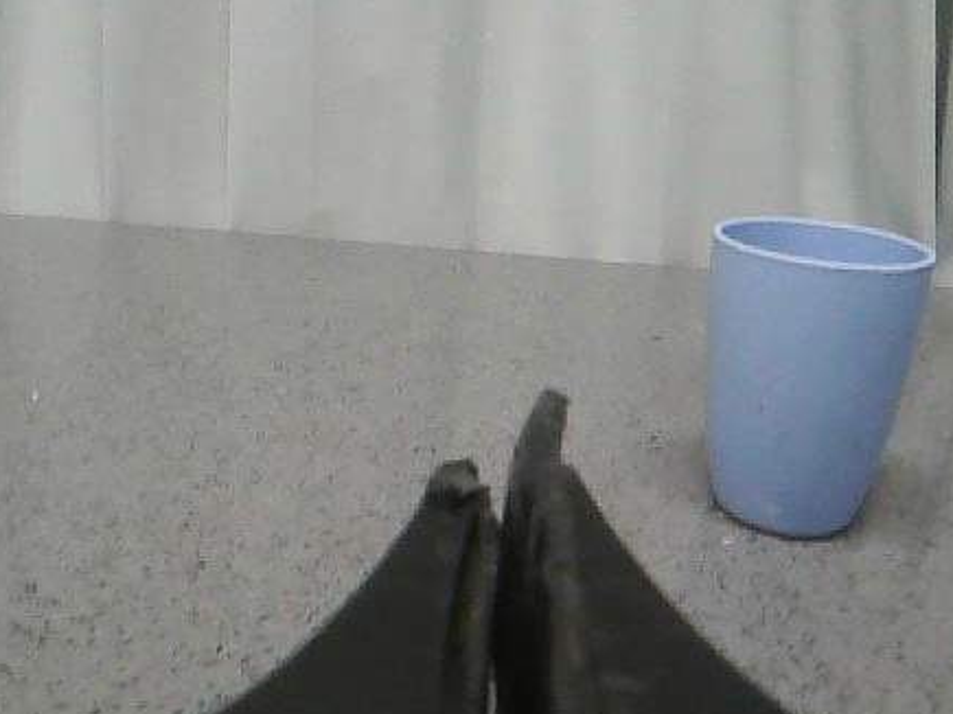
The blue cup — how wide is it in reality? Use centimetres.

6.7 centimetres.

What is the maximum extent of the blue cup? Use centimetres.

12.3 centimetres.

